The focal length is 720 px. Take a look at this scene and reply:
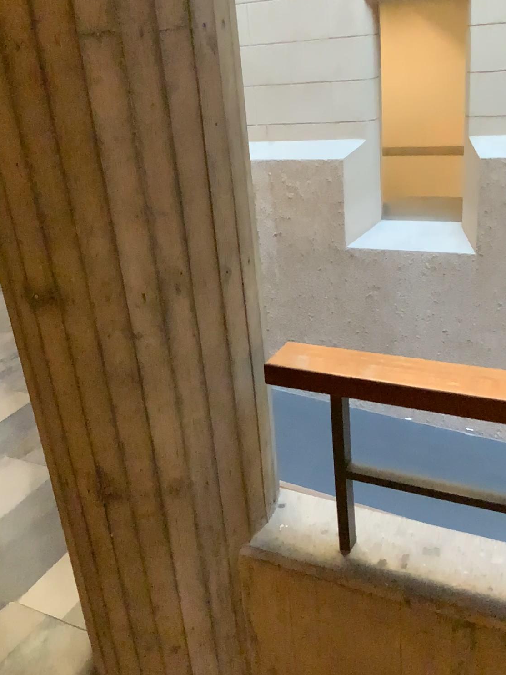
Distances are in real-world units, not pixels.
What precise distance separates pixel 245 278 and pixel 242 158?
0.23 m

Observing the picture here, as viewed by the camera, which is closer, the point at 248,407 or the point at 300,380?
the point at 300,380

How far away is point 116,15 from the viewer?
3.67 ft

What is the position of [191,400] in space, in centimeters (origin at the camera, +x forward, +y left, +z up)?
(141, 12, -12)

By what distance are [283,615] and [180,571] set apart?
26 cm

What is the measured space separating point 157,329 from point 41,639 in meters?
1.17

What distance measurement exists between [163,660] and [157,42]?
1323mm

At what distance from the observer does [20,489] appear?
2706 mm

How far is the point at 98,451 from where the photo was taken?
1438 mm

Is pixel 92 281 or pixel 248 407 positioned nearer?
pixel 92 281

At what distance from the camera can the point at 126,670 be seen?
1727mm

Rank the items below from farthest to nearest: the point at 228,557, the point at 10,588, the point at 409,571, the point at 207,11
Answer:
1. the point at 10,588
2. the point at 228,557
3. the point at 409,571
4. the point at 207,11

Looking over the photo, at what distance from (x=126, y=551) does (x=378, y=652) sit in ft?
1.89

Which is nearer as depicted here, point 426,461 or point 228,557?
point 426,461

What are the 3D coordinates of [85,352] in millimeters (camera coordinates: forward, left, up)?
(1346, 313, -29)

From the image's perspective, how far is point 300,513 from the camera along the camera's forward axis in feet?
5.56

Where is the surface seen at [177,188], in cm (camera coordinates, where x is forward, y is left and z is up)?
(126, 13, 26)

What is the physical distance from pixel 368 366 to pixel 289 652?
2.46 ft

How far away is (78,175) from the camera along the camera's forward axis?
120 centimetres

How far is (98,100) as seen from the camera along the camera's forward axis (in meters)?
1.15

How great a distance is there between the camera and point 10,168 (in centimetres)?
124

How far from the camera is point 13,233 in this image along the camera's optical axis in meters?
1.31

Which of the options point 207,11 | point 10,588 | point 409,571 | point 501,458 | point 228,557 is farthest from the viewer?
point 10,588
